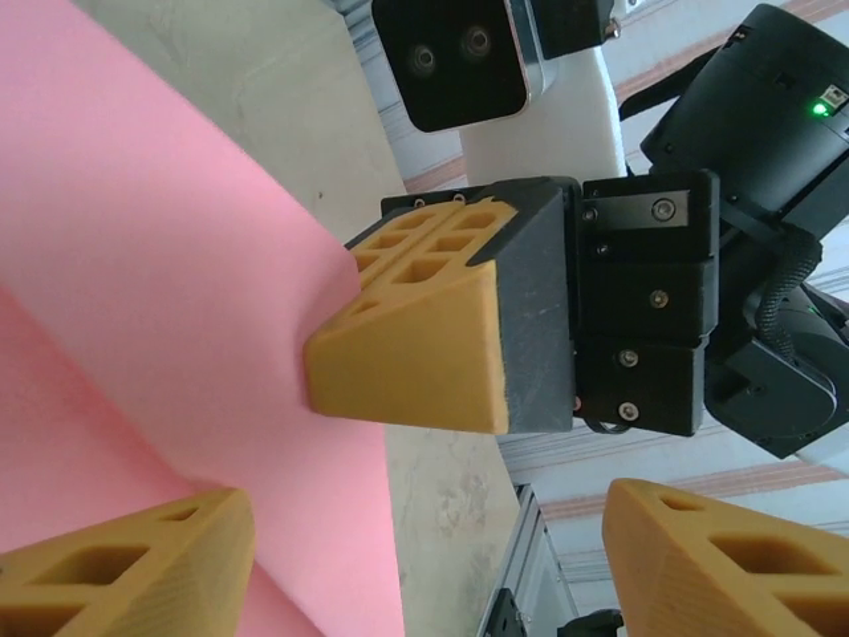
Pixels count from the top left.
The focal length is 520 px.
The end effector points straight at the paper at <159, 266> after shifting 4.2 cm to the left and 4.3 cm up.
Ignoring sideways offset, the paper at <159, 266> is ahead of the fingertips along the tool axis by 0.8 cm.
